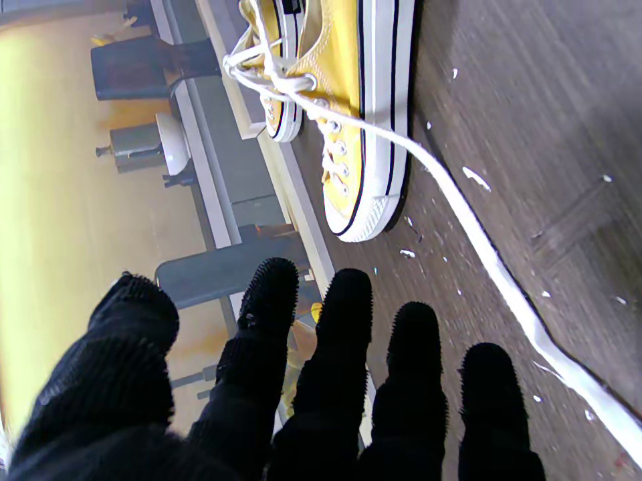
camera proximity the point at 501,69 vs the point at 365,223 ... The point at 501,69
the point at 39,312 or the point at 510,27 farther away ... The point at 39,312
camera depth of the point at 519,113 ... 16 cm
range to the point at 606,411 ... 15 cm
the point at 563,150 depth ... 14 cm
